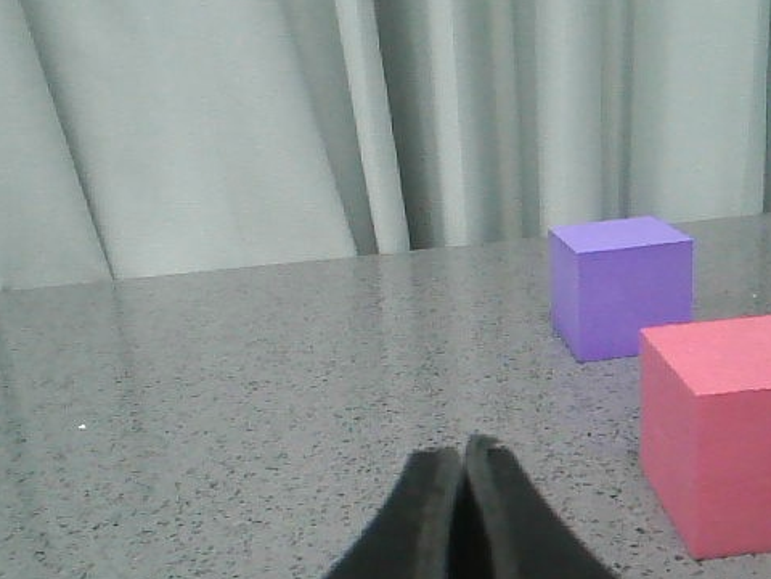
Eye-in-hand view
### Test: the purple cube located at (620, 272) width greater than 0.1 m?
no

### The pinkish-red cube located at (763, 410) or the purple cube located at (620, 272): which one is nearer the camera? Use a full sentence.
Comparing the pinkish-red cube located at (763, 410) and the purple cube located at (620, 272), the smaller distance from the camera belongs to the pinkish-red cube.

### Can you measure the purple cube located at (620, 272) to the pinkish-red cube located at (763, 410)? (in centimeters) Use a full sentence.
The real-world distance between the purple cube located at (620, 272) and the pinkish-red cube located at (763, 410) is approximately 16.6 cm.

